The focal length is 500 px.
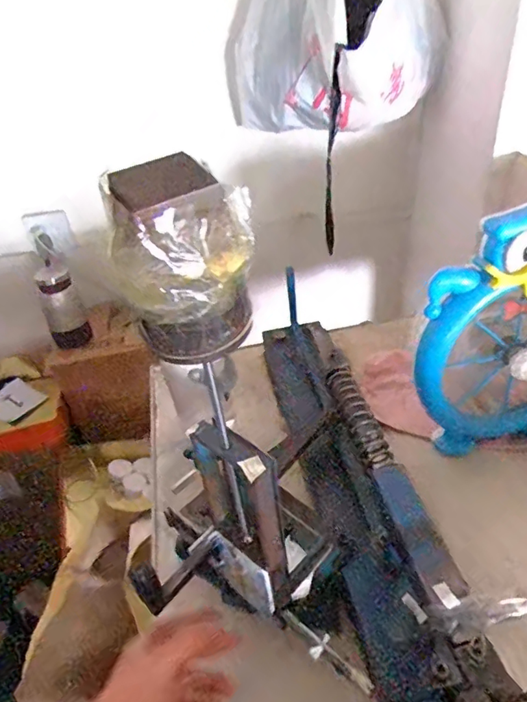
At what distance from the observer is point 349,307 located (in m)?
1.27

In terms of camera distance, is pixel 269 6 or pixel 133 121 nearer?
pixel 269 6

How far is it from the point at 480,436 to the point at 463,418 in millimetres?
35

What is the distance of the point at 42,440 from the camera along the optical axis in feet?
3.51

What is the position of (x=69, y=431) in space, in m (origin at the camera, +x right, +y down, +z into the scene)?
(-0.422, 0.176, 1.086)

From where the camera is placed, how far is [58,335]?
1.13 meters

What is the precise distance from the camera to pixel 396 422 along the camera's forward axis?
2.364 ft

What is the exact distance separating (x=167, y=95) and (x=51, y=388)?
0.69 meters

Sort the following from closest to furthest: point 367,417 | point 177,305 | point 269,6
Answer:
point 177,305 < point 367,417 < point 269,6

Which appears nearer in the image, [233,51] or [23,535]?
[233,51]

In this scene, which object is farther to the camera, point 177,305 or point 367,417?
point 367,417

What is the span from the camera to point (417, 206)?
1.17 meters

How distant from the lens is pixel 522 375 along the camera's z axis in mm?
564

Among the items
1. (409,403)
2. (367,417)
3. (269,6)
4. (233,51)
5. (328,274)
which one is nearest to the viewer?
(367,417)

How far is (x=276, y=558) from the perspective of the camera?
0.38 m

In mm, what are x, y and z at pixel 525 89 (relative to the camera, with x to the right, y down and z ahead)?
(384, -383, 743)

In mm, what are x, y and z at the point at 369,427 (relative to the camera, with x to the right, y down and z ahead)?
(103, 75, 483)

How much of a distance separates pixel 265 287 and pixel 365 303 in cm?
26.6

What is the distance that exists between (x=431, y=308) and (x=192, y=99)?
623 millimetres

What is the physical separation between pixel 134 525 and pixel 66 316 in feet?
1.86

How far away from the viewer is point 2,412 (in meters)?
1.17

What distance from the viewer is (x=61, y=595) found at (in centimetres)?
58.6

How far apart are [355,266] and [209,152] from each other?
1.528 feet
